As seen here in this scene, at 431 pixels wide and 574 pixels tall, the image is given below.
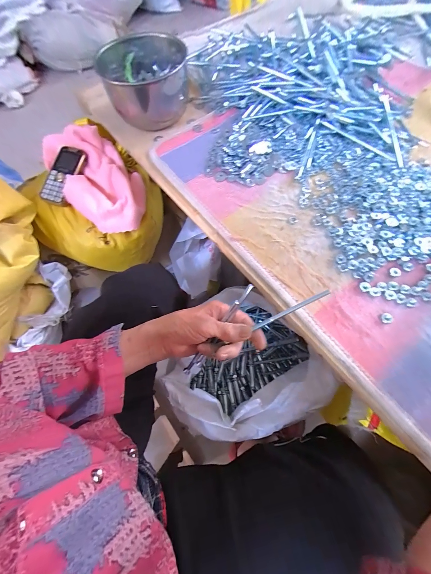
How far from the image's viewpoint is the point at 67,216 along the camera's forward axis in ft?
1.52

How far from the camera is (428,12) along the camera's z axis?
0.60 meters

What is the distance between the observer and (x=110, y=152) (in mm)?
489

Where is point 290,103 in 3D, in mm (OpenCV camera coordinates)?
(147, -359, 442)

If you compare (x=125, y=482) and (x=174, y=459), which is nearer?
(x=125, y=482)

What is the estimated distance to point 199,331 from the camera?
0.28m

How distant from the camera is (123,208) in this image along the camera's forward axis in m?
0.44

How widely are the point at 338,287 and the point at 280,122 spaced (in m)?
0.35

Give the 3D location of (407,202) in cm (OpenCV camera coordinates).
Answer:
(30.0, -13.2, 35.3)

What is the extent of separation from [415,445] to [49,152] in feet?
2.56

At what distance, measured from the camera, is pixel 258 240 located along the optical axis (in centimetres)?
35.3

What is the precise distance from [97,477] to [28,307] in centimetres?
45.5

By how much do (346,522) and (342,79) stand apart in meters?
0.68

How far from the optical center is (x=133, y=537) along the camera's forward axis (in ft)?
0.69

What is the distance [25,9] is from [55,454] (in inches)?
72.14

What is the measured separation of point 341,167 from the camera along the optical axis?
40.5 cm

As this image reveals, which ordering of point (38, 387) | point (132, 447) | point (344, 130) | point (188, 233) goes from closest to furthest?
point (38, 387) < point (132, 447) < point (344, 130) < point (188, 233)

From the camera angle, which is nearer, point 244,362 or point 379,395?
point 379,395

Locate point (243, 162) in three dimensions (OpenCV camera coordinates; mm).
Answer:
(51, -226, 408)

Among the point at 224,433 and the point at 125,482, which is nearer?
the point at 125,482

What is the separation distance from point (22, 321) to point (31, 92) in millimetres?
1488

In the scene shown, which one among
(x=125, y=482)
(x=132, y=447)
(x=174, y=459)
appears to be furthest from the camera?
(x=174, y=459)

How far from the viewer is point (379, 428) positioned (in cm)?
58.2
